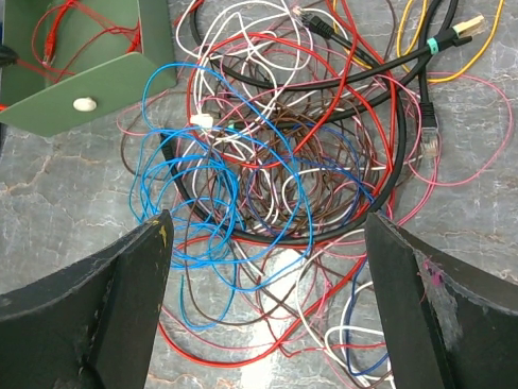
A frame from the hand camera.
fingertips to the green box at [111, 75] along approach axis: 9.6 inches
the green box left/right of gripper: left
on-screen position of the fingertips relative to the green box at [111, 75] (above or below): below
